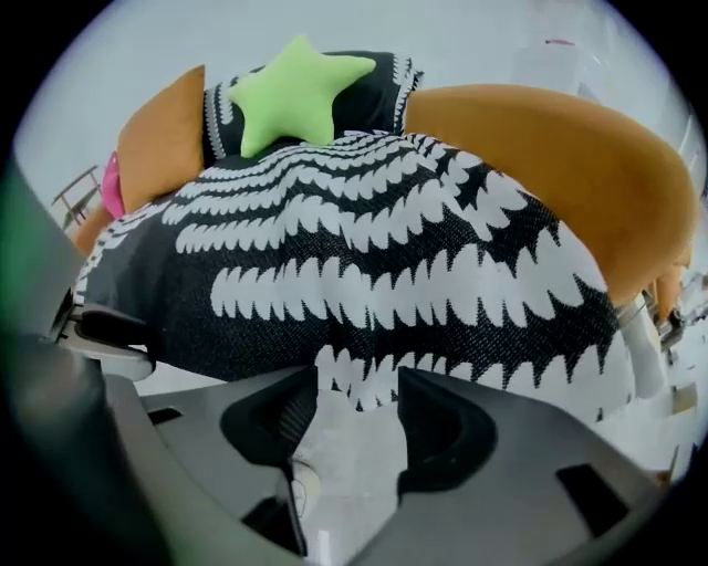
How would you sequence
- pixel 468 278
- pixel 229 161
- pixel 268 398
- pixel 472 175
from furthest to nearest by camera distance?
pixel 229 161 > pixel 472 175 > pixel 468 278 > pixel 268 398

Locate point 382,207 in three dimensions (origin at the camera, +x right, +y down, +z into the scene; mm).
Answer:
(23, -71, 143)

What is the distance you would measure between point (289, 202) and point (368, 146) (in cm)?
21.4

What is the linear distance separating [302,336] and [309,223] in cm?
8.9

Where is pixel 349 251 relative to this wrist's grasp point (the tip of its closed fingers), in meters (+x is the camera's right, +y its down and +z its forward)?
(0.001, -0.079, 0.019)

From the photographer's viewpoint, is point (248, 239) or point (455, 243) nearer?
point (455, 243)

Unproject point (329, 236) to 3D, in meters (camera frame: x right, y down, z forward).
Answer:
(-0.021, -0.038, 0.127)

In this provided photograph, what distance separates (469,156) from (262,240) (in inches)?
8.74

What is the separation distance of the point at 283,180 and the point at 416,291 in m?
0.200

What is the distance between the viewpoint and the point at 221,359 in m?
0.120

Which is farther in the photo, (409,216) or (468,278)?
(409,216)

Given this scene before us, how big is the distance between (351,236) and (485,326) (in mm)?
118

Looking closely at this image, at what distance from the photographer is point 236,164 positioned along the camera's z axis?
292 mm

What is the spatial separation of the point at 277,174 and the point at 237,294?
18.9 centimetres

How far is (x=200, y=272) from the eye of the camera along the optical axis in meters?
0.138

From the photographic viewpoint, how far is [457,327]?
8.4cm

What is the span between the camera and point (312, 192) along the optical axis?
0.145 m

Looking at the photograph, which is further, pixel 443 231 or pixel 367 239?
pixel 367 239

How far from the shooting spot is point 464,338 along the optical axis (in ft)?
0.264

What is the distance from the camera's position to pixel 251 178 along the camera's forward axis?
23.0 centimetres

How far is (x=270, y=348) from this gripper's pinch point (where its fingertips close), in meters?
0.062

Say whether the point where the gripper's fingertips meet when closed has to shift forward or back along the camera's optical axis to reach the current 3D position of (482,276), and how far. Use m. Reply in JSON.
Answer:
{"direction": "back", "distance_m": 0.026}

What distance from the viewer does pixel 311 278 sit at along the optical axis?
122 millimetres

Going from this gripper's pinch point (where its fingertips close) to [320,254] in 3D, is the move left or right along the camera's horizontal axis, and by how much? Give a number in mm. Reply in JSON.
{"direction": "left", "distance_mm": 20}

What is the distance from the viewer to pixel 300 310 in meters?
0.121

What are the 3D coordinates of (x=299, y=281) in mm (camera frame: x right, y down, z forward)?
(-43, -3, 124)

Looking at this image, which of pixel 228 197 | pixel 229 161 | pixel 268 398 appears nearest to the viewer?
pixel 268 398
